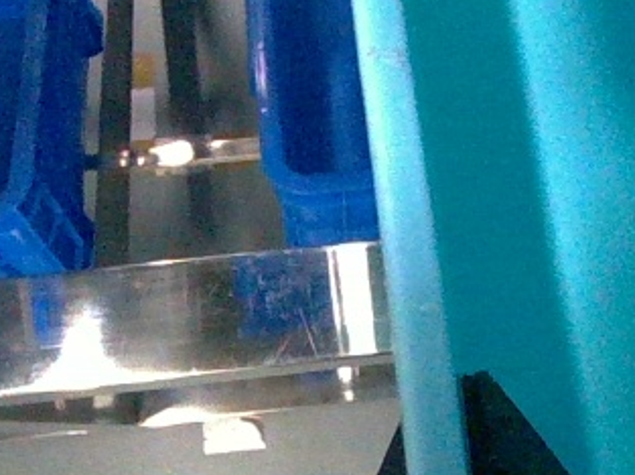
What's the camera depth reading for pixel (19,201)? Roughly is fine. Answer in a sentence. The camera sees pixel (19,201) at a depth of 0.53 m.
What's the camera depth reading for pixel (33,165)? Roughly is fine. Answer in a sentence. The camera sees pixel (33,165) at a depth of 0.55 m.
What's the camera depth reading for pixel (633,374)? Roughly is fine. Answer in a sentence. The camera sees pixel (633,374) at a depth of 0.15 m.
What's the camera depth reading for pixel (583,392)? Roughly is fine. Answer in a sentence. The camera sees pixel (583,392) at a depth of 0.15 m.
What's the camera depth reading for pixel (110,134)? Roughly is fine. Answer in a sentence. The camera sees pixel (110,134) at a depth of 0.73 m.
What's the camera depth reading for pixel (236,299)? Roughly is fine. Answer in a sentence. The camera sees pixel (236,299) at a depth of 0.25 m.
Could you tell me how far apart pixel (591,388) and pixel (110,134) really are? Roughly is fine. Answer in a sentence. A string stretched from pixel (591,388) to pixel (110,134) would measure 0.64 m.
